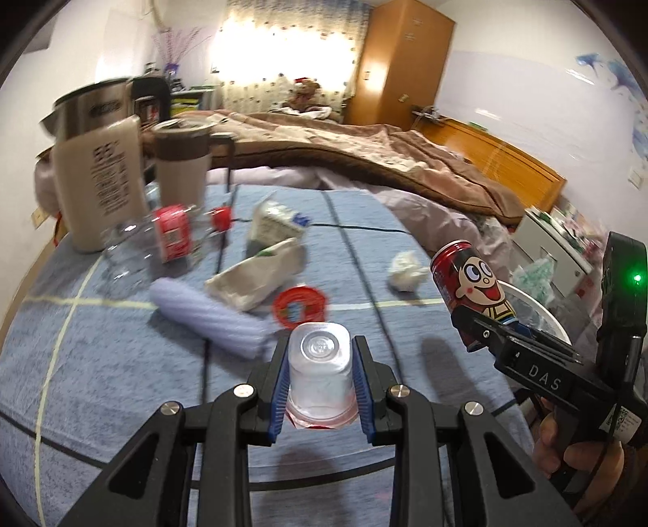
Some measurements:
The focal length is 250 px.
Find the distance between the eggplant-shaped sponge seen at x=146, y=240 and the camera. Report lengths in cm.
I can't tell, because I don't see any eggplant-shaped sponge.
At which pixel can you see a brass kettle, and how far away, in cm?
I'd need a view that shows the brass kettle, and this one doesn't.
